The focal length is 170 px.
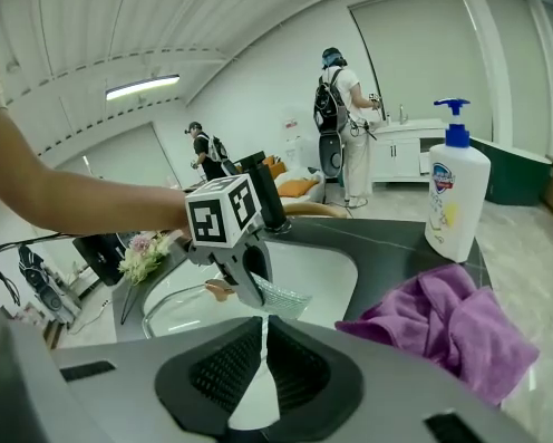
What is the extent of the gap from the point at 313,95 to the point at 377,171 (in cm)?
149.5

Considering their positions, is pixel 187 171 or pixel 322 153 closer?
pixel 322 153

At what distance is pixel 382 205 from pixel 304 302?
1977 mm

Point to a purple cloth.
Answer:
[448, 325]

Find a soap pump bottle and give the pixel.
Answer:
(455, 182)

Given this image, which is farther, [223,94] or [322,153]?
[223,94]

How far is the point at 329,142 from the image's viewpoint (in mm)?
1690

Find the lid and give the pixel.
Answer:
(180, 308)

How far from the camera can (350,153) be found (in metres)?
1.675

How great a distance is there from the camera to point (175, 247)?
1.723ft

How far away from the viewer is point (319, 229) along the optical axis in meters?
0.357

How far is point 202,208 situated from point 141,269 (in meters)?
0.404

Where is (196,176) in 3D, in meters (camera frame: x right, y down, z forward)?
(-2.125, -1.225, 4.220)

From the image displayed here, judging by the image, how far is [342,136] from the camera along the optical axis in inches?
63.25

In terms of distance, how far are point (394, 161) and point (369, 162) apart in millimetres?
354

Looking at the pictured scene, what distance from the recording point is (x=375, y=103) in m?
1.522

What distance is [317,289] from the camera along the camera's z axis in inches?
9.70

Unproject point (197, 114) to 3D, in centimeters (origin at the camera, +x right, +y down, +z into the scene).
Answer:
(-195.0, -274.9, 368.3)

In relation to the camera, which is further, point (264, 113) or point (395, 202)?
point (264, 113)

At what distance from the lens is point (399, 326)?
11.9 centimetres
